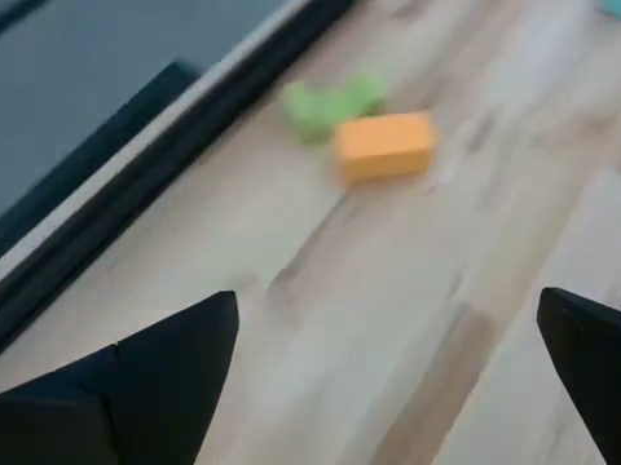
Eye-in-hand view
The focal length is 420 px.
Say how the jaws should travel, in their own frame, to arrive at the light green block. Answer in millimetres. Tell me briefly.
Estimate: 29 mm left, 42 mm up and 224 mm forward.

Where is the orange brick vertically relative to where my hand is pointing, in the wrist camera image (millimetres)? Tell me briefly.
Just 20 mm up.

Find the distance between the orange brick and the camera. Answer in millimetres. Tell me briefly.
Depth: 264 mm.

